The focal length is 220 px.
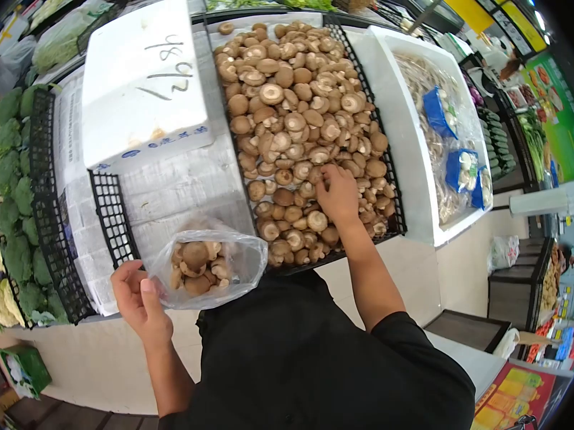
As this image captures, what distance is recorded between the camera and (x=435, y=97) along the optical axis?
0.444 metres

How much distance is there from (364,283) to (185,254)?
325mm

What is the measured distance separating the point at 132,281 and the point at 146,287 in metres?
0.029

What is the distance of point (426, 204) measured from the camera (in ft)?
1.542

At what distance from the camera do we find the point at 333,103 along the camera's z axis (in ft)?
1.583

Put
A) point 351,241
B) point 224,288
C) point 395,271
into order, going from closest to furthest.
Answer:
point 224,288 → point 351,241 → point 395,271

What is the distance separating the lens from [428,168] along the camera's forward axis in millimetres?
441

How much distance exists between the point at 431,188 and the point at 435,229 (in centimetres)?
10.2

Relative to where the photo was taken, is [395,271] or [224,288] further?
[395,271]

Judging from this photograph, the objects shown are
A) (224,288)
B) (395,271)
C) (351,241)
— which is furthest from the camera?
(395,271)

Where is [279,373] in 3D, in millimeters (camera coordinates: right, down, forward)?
(-5, 173, 196)

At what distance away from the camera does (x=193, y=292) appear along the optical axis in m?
0.377

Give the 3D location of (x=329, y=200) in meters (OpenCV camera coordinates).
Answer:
(0.087, -0.030, 0.449)

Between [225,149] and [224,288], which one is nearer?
[224,288]

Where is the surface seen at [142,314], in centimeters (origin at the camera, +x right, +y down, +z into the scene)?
(-17.5, 12.1, 20.8)

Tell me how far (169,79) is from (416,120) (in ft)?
1.761

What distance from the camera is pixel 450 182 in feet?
1.609

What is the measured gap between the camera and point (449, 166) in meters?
0.483

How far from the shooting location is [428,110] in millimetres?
447

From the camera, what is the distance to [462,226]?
50.9 cm

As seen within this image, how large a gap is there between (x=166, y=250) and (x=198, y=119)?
22.6 cm

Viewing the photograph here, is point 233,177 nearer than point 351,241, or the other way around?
point 351,241

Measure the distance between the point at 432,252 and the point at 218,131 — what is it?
2.060 m
